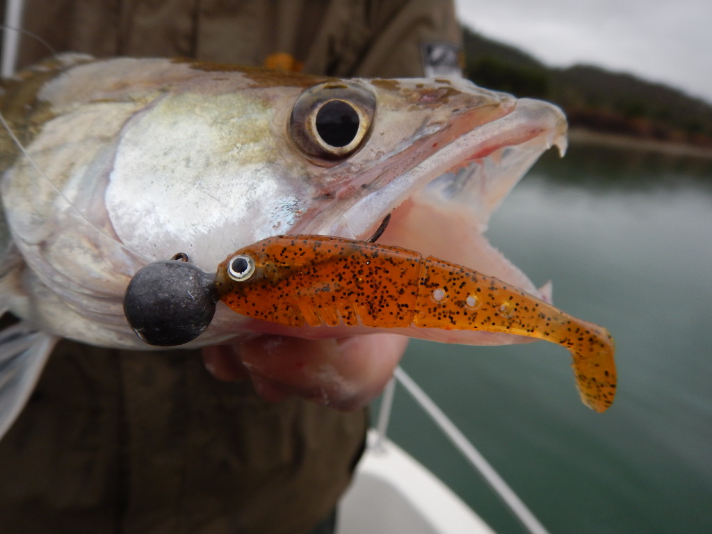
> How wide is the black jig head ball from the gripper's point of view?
Roughly 0.8 in.
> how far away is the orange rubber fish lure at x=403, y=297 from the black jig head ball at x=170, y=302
Estimated: 2.0 in.
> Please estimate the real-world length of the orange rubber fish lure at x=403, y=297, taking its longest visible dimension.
Roughly 3.3 in.
